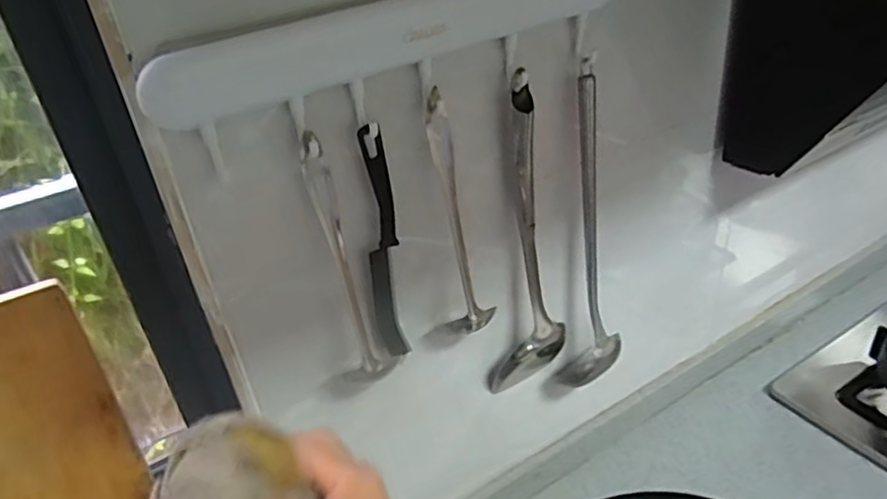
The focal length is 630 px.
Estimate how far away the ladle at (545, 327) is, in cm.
64.2
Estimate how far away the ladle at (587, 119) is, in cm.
65.0
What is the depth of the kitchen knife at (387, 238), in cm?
53.0
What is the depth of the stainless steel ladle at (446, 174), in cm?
54.6
